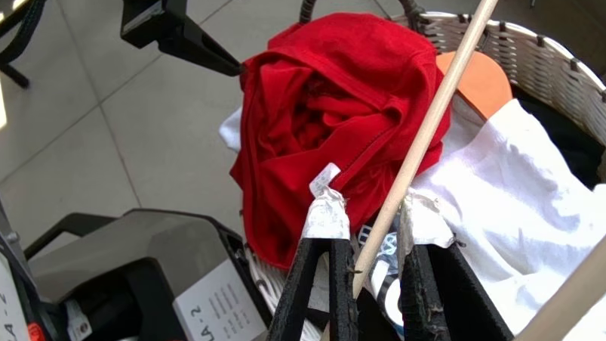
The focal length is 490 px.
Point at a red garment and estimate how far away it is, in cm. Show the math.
Position in the image: (341, 82)
Edge pixels: (257, 253), (370, 15)
Size in pixels = √((370 - 257)² + (253 - 15)²) = 263 px
Actual size ≈ 23.0 cm
Depth = focal length · actual size / size in pixels = 490 · 23.0 / 263 = 42.9 cm
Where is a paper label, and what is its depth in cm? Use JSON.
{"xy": [213, 305], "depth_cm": 57.8}
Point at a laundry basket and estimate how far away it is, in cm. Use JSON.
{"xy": [542, 67], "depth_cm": 44.0}
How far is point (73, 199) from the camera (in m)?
1.06
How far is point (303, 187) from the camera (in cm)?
41.3
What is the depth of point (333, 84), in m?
0.41
